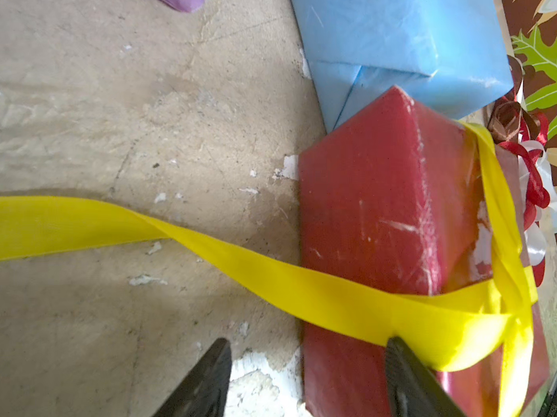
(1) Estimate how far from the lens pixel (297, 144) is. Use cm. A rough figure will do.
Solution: 16 cm
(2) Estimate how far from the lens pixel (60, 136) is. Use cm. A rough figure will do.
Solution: 11 cm
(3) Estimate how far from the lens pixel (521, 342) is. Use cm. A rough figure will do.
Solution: 9 cm
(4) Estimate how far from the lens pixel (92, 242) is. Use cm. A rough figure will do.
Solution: 11 cm
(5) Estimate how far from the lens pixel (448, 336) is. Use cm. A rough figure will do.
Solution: 8 cm
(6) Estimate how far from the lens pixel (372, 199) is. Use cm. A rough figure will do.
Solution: 11 cm
